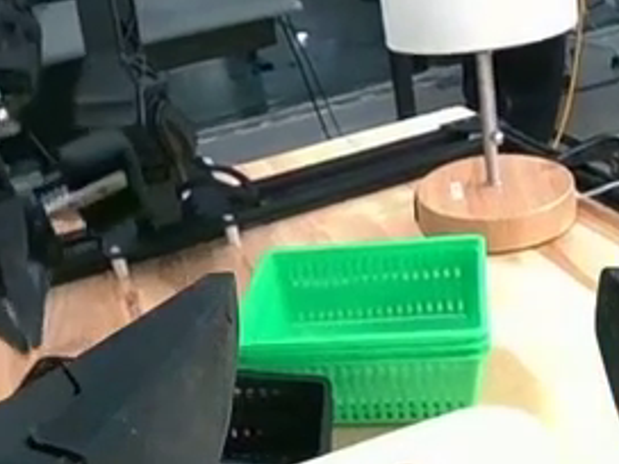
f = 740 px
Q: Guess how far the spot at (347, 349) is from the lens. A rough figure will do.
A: 41 centimeters.
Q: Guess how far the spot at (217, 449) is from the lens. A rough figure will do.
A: 10 centimeters.
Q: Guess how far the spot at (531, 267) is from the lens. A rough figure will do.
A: 58 centimeters.
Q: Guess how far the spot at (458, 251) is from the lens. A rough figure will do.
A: 49 centimeters.
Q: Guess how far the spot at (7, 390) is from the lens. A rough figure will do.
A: 57 centimeters.
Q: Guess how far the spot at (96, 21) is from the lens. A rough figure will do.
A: 63 centimeters.
